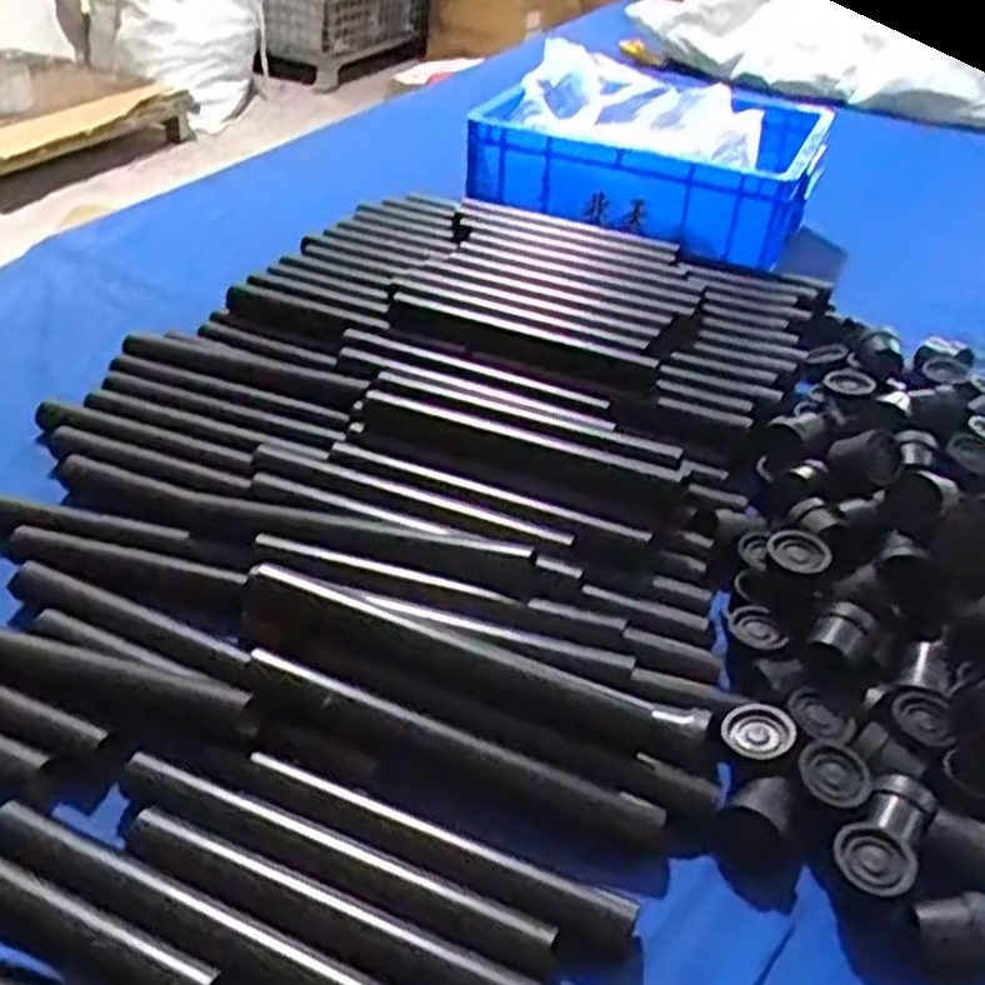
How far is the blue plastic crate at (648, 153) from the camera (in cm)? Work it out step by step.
Edge pixels: (472, 111), (809, 198)
Real span: about 34.5 cm
Span in pixels = sqrt((809 - 472)^2 + (198 - 111)^2) = 348 px
Focal length: about 990 px
Distance = focal length * real span / span in pixels = 990 * 34.5 / 348 = 98.1 cm
